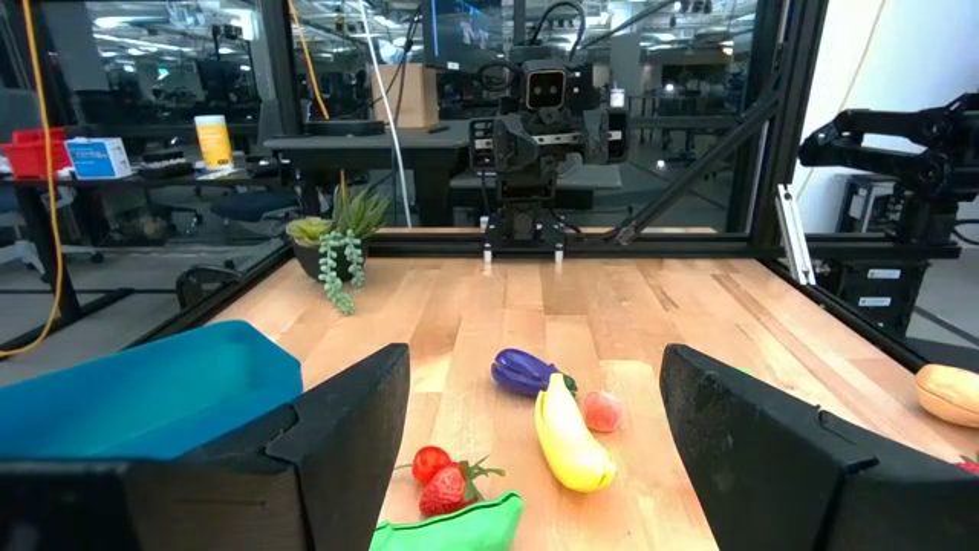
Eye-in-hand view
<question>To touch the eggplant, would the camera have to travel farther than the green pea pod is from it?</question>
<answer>yes</answer>
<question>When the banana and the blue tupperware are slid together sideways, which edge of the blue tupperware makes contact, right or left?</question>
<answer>right</answer>
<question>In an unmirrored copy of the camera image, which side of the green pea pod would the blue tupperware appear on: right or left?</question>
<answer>left</answer>
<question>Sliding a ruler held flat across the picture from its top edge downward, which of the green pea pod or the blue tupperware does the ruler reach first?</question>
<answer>the blue tupperware</answer>
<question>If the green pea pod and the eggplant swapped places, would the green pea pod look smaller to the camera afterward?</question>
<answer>yes</answer>
